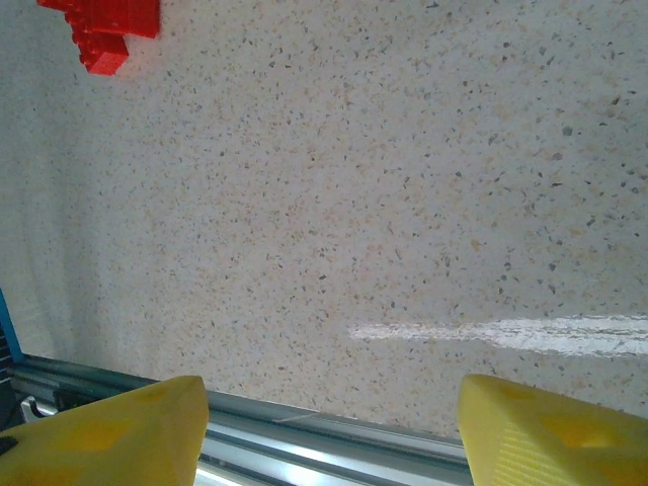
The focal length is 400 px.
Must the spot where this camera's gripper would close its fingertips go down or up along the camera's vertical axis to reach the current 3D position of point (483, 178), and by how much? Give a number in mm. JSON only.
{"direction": "up", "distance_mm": 66}

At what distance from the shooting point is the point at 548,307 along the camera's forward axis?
0.178 m

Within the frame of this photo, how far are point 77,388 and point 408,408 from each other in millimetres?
487

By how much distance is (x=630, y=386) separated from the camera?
16.7cm

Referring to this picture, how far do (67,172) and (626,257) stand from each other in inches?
18.34

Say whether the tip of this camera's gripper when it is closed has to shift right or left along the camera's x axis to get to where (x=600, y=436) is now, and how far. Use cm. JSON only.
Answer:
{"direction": "right", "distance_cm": 4.5}

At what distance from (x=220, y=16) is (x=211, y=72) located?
34mm

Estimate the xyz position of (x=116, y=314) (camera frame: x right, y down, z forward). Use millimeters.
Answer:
(-219, 70, 413)

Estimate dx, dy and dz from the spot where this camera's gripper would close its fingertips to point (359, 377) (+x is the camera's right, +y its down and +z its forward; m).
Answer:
(0.020, 0.047, 0.156)

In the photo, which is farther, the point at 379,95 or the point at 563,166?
the point at 379,95

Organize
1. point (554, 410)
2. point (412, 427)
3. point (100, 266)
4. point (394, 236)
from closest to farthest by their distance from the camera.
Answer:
point (554, 410) → point (394, 236) → point (412, 427) → point (100, 266)

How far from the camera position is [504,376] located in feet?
0.644

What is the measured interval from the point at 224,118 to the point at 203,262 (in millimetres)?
113

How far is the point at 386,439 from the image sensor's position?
0.831 feet

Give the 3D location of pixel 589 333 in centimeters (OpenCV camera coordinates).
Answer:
(11.5, 3.8, 17.1)

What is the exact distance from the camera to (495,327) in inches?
7.62

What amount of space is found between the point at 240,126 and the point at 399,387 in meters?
0.191

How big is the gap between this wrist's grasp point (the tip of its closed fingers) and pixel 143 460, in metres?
0.043

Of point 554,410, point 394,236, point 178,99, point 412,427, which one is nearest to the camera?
point 554,410

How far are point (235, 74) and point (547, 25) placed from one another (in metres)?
0.174

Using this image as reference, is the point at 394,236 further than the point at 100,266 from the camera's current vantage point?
No

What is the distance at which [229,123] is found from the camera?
26.2 centimetres

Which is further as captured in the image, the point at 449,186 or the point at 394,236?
the point at 394,236

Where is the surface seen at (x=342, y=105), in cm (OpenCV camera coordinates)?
(0.9, -7.6, 21.3)

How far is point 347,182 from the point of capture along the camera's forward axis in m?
0.222

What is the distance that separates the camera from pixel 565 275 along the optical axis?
0.171m

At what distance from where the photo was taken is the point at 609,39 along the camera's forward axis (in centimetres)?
14.6
